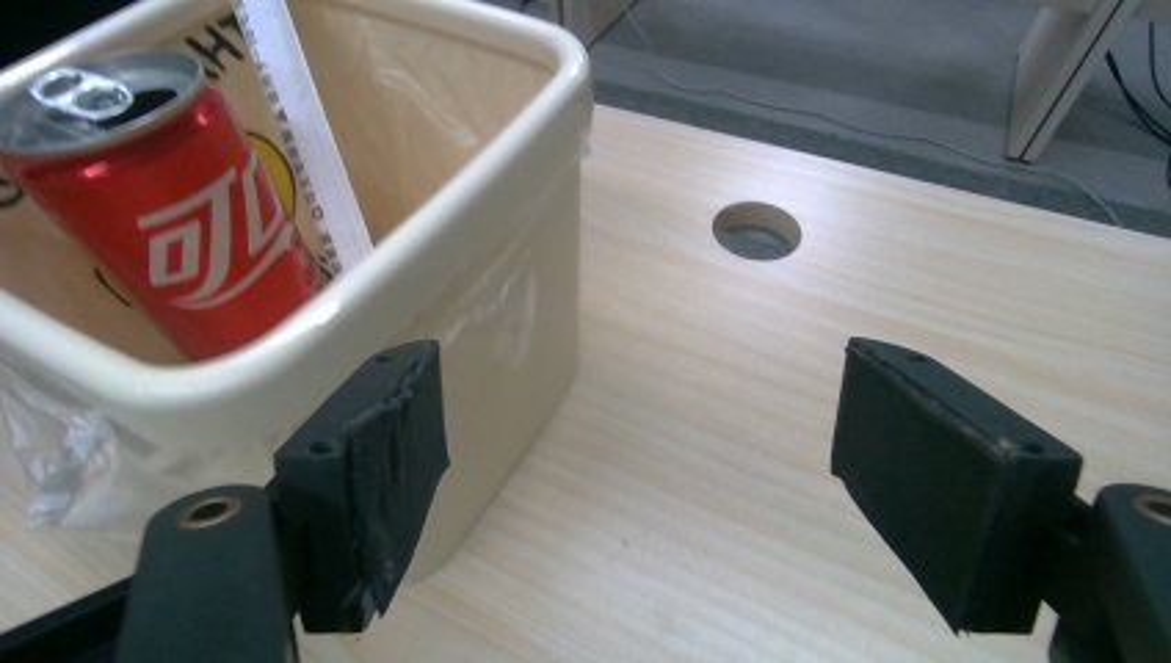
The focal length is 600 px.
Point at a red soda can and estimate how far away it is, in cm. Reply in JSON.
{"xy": [128, 156], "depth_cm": 15.1}
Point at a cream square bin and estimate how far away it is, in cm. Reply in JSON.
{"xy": [454, 81], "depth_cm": 21.9}
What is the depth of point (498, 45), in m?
0.198
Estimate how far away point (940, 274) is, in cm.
31.7
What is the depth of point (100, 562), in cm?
23.7
